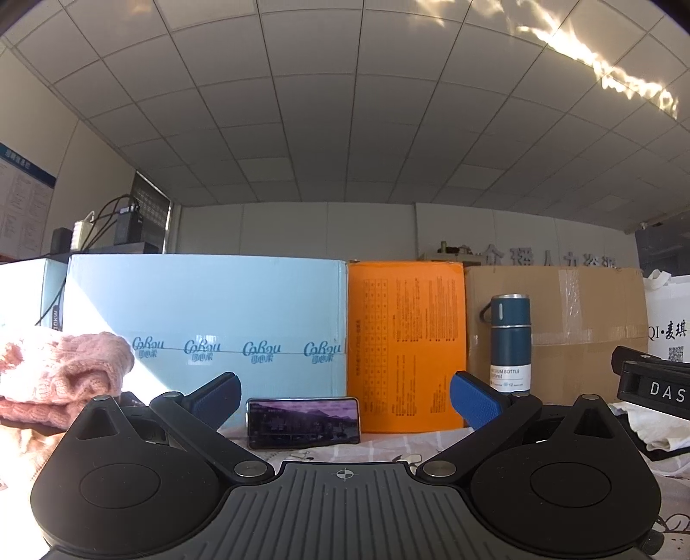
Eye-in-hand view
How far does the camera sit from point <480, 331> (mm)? 497 millimeters.
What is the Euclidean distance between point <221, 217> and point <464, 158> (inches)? 125.9 inches.
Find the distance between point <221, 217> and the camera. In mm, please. 4153 millimeters.
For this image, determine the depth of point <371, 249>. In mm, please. 4154 millimeters.
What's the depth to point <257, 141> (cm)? 271.8 centimeters.
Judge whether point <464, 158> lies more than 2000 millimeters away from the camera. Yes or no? Yes.
